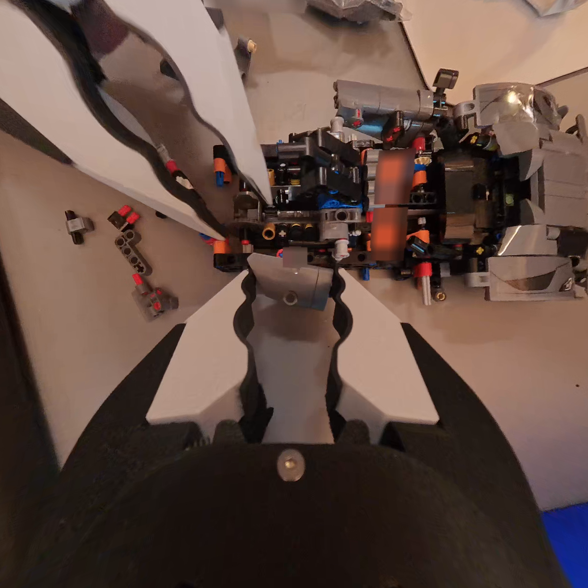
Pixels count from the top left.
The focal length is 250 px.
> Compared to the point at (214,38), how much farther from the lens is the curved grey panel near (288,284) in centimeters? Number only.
4.7
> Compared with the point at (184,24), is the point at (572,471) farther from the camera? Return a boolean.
True
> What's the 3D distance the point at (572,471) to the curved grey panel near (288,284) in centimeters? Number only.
23.8
